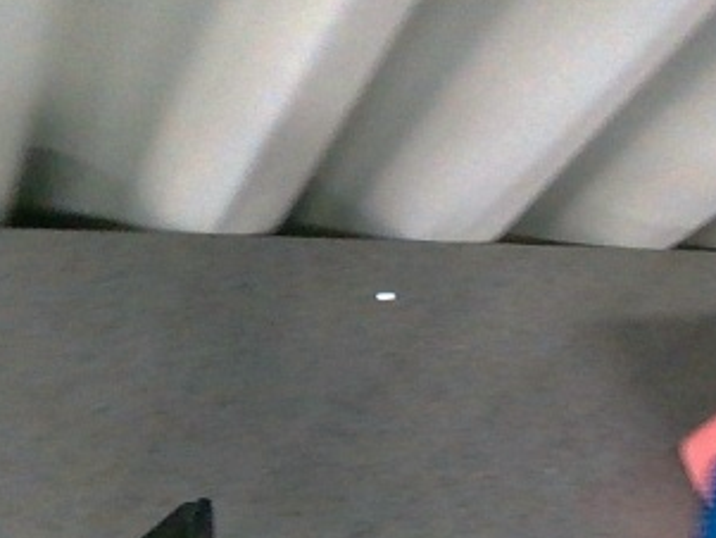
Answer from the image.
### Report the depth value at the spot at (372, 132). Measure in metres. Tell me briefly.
Maybe 0.568 metres.

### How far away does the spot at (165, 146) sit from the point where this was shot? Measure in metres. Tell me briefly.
Roughly 0.511 metres.

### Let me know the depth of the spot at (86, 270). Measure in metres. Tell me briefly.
It's about 0.503 metres away.

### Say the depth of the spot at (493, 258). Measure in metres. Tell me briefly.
Roughly 0.639 metres from the viewpoint.

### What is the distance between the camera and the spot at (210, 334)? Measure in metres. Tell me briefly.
Looks like 0.514 metres.

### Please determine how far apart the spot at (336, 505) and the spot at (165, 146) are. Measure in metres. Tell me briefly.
Straight line: 0.207 metres.

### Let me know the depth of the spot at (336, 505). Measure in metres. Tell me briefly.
Somewhere near 0.486 metres.

